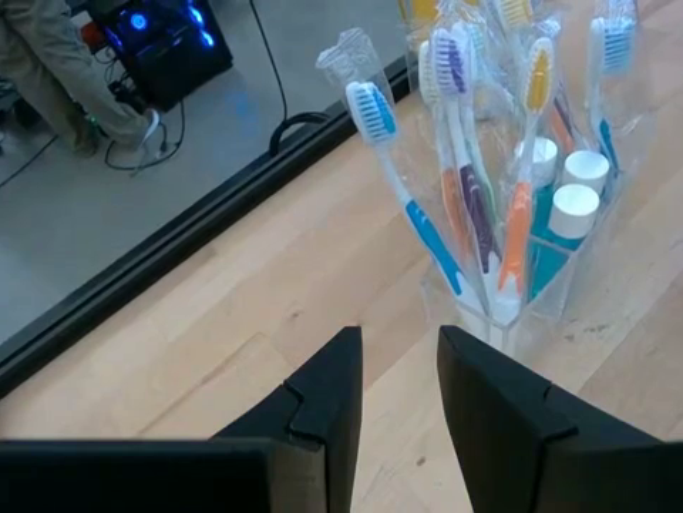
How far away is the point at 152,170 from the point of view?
198.3cm

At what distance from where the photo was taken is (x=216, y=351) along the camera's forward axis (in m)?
0.347

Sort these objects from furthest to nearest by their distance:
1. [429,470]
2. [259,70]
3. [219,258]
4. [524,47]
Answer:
[259,70] → [219,258] → [429,470] → [524,47]

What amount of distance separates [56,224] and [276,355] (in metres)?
1.965

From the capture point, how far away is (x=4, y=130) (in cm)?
254.5

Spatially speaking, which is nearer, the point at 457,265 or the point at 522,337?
the point at 457,265

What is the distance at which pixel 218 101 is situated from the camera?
2187 mm

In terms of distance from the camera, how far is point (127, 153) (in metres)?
2.112

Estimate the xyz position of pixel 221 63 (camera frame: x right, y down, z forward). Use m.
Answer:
(-0.605, -0.972, 2.340)

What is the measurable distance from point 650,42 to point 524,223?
35.3 cm

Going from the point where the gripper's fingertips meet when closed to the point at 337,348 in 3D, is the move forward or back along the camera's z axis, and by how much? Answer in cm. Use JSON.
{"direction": "back", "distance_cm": 1.8}

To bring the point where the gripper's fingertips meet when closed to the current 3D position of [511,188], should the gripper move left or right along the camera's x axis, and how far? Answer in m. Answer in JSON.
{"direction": "right", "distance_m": 0.073}

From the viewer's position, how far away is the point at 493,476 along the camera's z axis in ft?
0.239

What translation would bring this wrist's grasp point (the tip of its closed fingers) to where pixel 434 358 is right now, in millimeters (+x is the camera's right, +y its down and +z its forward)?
(48, 47, 192)

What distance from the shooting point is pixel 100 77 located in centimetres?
191.5

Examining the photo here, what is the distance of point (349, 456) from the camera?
82 millimetres

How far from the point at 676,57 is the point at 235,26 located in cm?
263.7

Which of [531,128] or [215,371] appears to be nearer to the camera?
[531,128]

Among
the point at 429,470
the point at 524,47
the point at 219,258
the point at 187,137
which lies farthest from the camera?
the point at 187,137

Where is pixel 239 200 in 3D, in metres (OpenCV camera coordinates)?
(-0.092, -0.051, 0.420)

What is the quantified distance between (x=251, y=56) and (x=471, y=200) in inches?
95.70

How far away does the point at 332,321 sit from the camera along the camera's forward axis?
1.106 ft

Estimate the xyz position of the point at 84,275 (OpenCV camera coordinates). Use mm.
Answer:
(-935, 70, 1692)

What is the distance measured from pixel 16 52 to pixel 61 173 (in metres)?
0.564

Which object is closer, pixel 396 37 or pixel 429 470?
pixel 429 470

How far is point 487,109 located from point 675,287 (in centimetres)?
18.5

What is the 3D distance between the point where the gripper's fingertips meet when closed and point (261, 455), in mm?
77
